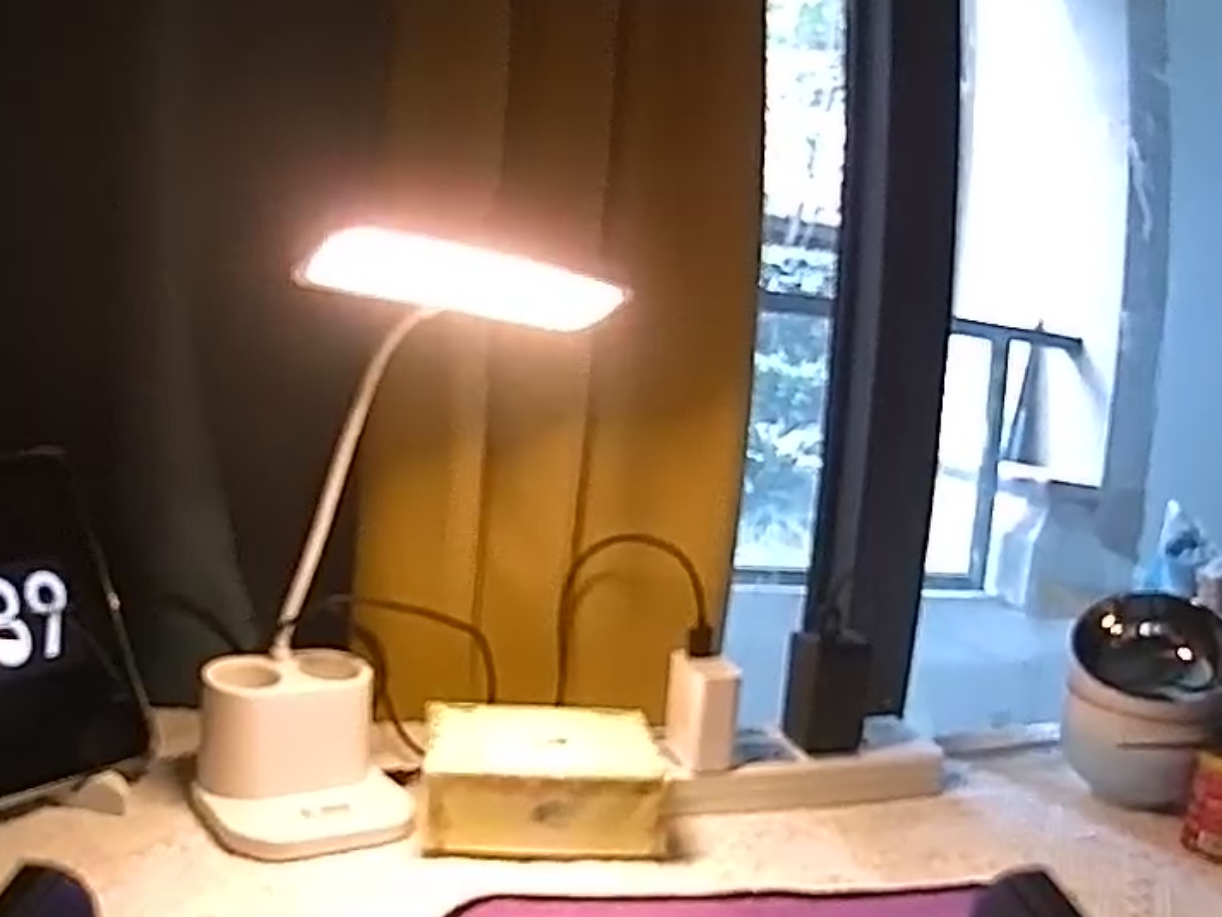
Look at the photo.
Q1. For a narrow frame that holds only half the photo, right or left, which half should go in so the lamp located at (288, 787) is included?
A1. left

Q2. Taking x to grow rightward, would the offset dx = x_object - x_centre for the lamp located at (288, 787) be positive or negative?
A2. negative

